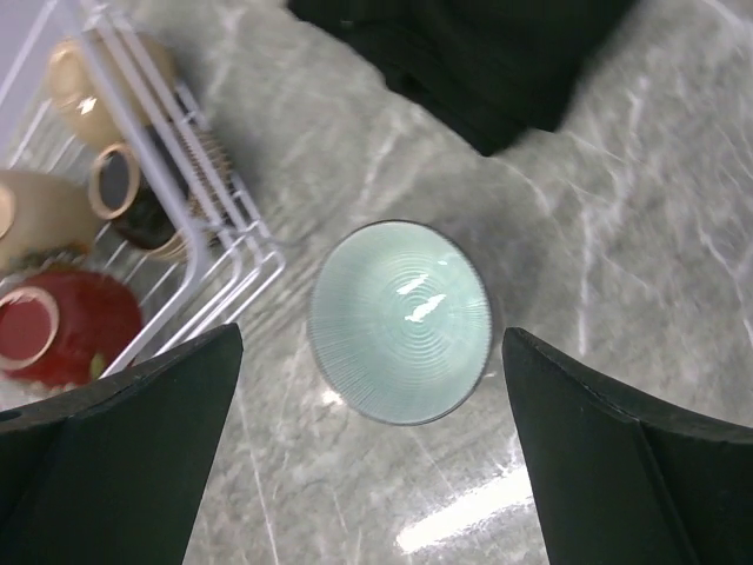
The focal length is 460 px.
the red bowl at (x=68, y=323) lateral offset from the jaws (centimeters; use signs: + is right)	-23.8
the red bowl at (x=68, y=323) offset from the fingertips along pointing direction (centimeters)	11.5
